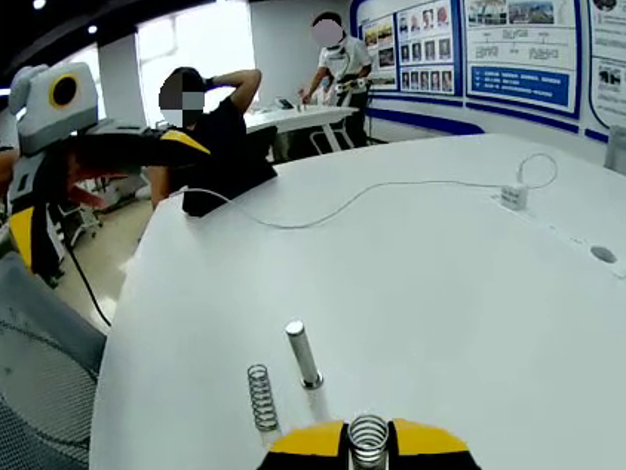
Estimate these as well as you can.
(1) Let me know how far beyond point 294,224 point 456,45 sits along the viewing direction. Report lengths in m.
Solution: Point 456,45 is 1.86 m farther back.
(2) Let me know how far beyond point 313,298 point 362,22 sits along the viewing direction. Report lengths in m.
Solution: Point 362,22 is 3.43 m farther back.
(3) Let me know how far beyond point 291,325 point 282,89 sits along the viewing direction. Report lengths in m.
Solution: Point 282,89 is 4.07 m farther back.
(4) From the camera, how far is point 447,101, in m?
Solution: Its depth is about 2.73 m.
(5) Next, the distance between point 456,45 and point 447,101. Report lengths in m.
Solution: ~0.62 m
